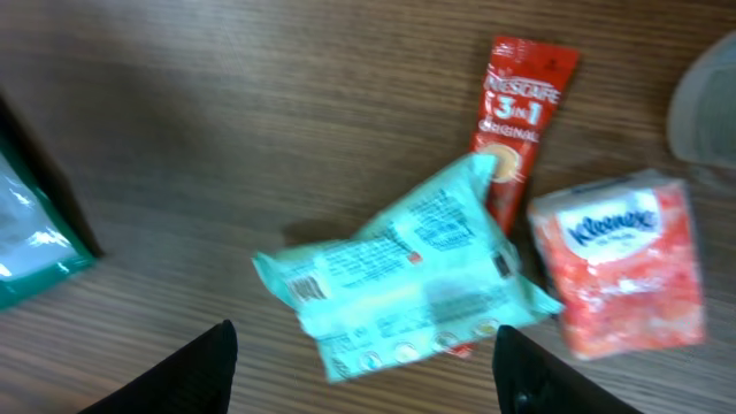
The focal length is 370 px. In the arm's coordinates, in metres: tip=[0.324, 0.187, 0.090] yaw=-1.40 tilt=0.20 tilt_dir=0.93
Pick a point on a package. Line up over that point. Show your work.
Package: at (614, 235)
Spot straight below the gripper: (386, 246)
Gap right in the picture ≈ 0.091 m
Gap up in the picture ≈ 0.008 m
Picture right, in the arm's axes = (cos(yaw), sin(yaw)) = (cos(-1.40), sin(-1.40)) = (0.170, -0.985)
Picture up, in the arm's axes = (-sin(yaw), cos(yaw)) = (0.985, 0.170)
Move = gap right × picture right + gap up × picture up = 0.091 × (0.170, -0.985) + 0.008 × (0.985, 0.170) = (0.023, -0.088) m
Target = tip + move = (0.324, 0.187) + (0.023, -0.088) = (0.347, 0.099) m
Length of the move = √(0.023² + (-0.088)²) = 0.091 m
Lined up already (within 0.02 m)? 0.091 ≥ 0.02, so no
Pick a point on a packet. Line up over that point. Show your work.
Packet: at (44, 254)
Spot straight below the gripper: (386, 246)
Gap right in the picture ≈ -0.211 m
Gap up in the picture ≈ -0.032 m
Picture right, in the arm's axes = (cos(yaw), sin(yaw)) = (cos(-1.40), sin(-1.40)) = (0.170, -0.985)
Picture up, in the arm's axes = (-sin(yaw), cos(yaw)) = (0.985, 0.170)
Move = gap right × picture right + gap up × picture up = -0.211 × (0.170, -0.985) + (-0.032) × (0.985, 0.170) = (-0.067, 0.202) m
Target = tip + move = (0.324, 0.187) + (-0.067, 0.202) = (0.257, 0.389) m
Length of the move = √((-0.067)² + 0.202²) = 0.213 m
Lined up already (within 0.02 m)? 0.213 ≥ 0.02, so no
